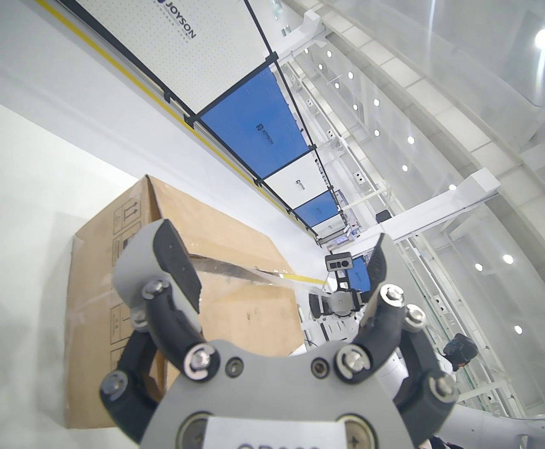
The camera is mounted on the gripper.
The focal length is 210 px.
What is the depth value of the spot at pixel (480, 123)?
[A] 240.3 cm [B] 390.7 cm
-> B
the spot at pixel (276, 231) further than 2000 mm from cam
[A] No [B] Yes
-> B
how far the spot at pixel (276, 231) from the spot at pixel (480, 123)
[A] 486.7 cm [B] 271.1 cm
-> A
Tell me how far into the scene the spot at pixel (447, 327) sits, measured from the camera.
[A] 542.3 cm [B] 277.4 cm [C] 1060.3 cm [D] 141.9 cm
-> A
